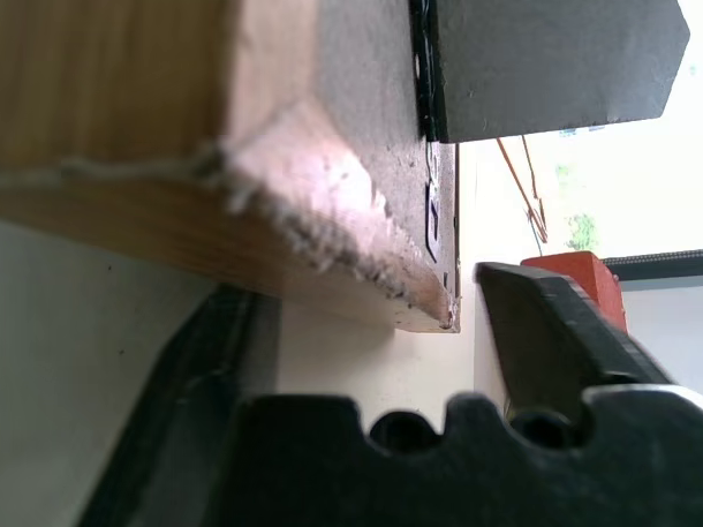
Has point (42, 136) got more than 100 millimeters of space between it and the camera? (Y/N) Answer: N
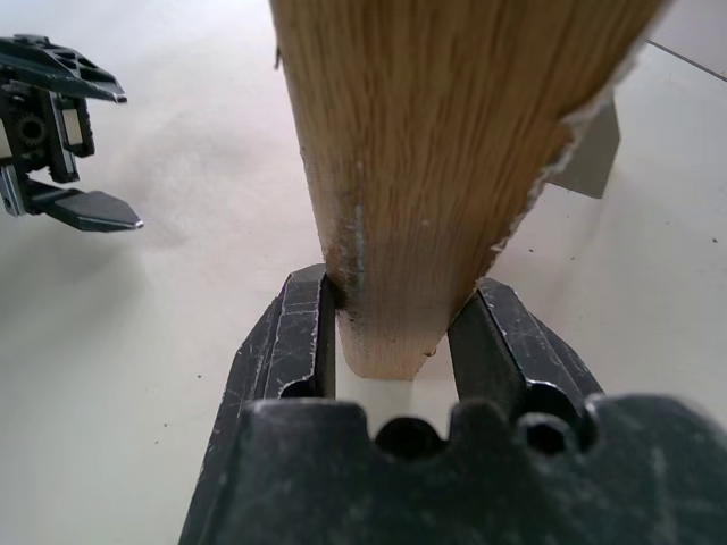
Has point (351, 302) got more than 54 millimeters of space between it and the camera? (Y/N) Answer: Y
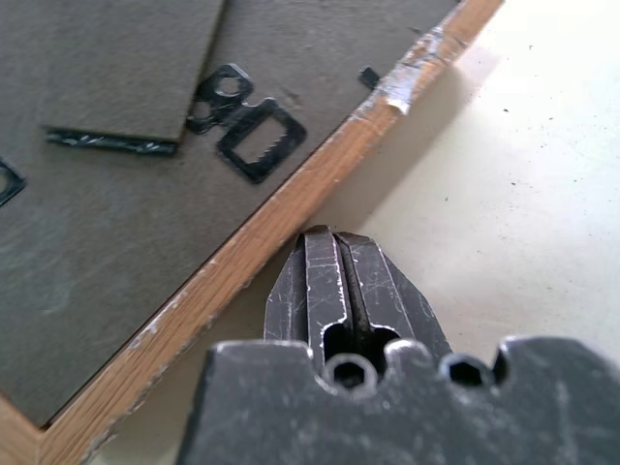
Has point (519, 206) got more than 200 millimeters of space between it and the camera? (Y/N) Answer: N
